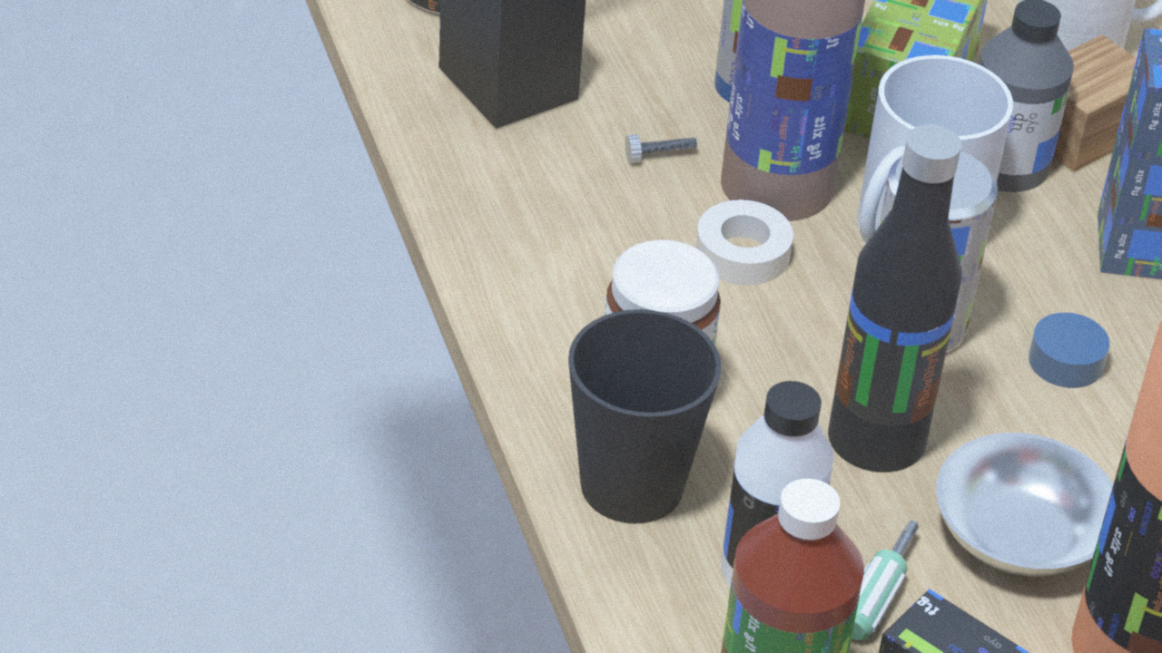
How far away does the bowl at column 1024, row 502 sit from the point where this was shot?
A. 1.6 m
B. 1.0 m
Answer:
A
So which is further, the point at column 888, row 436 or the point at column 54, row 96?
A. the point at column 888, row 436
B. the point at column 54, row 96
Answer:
B
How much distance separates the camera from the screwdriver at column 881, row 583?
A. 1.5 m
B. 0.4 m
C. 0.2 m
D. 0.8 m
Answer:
A
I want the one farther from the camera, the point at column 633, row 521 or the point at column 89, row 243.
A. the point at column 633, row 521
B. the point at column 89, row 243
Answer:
B
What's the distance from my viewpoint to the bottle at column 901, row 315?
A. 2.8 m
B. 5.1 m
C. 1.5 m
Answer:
C
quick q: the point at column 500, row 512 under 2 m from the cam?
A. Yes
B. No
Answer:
B
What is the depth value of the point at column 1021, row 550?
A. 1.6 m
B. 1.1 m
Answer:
A
